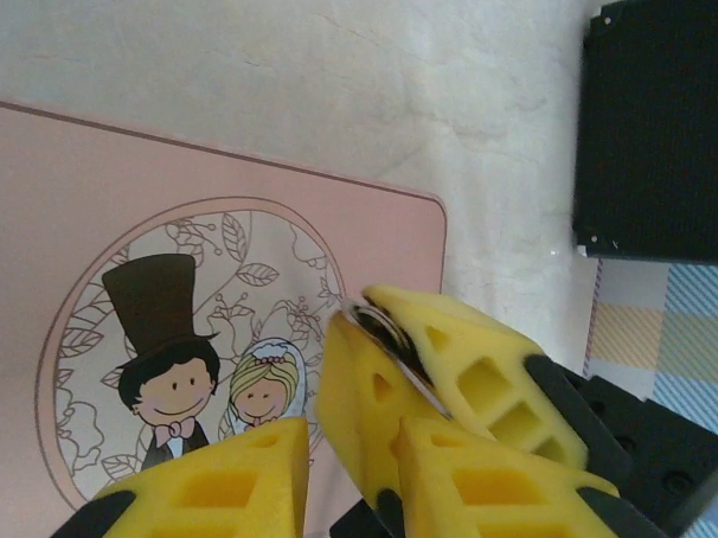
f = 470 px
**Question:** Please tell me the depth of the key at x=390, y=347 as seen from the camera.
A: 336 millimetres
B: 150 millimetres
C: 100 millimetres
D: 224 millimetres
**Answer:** C

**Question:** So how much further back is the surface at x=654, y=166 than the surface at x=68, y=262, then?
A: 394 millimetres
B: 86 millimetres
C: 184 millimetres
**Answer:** A

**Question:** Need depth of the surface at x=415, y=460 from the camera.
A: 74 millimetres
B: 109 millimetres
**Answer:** A

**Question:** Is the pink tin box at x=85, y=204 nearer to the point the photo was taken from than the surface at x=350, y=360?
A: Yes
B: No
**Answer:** B

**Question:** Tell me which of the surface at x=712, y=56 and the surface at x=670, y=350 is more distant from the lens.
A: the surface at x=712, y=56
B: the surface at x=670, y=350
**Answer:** B

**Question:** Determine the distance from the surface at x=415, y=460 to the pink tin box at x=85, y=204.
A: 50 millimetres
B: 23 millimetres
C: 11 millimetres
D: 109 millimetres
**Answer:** D

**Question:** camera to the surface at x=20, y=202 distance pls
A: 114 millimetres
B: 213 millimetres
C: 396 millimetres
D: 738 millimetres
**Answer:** A

